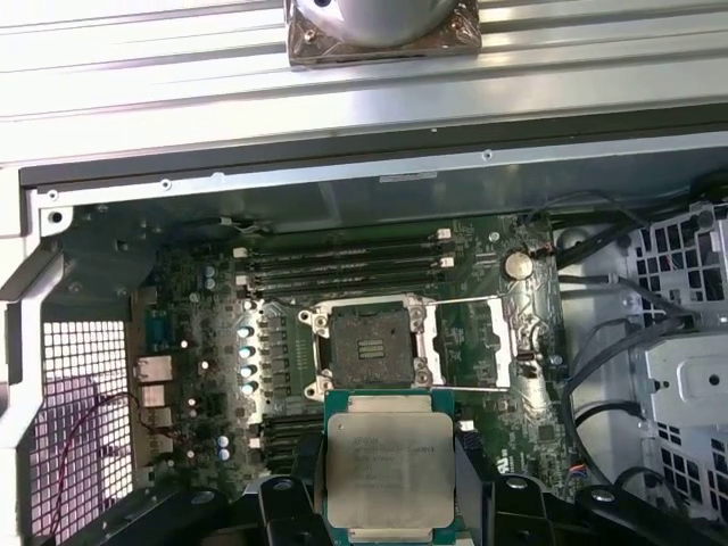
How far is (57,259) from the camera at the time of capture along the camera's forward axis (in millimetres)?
208

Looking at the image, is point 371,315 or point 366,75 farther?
point 371,315

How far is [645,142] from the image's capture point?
18.9cm

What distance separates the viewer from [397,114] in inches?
7.64

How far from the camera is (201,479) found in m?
0.328

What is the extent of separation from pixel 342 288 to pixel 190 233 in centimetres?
11.4

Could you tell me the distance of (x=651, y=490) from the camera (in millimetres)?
336

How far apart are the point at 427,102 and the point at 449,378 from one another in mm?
204

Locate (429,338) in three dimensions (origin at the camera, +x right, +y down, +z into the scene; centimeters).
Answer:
(4.9, 4.3, 32.6)

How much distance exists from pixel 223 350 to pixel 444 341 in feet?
0.535

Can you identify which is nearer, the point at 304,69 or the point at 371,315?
the point at 304,69

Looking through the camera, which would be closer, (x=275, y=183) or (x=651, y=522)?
(x=651, y=522)

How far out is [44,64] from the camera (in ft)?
0.656

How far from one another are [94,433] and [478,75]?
0.279 metres

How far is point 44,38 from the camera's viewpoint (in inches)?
7.94

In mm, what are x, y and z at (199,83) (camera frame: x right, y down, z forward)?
(-71, -86, 197)

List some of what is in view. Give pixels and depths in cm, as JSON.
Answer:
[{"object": "cpu cover", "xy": [484, 342], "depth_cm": 33.2}]

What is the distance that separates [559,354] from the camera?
329 mm
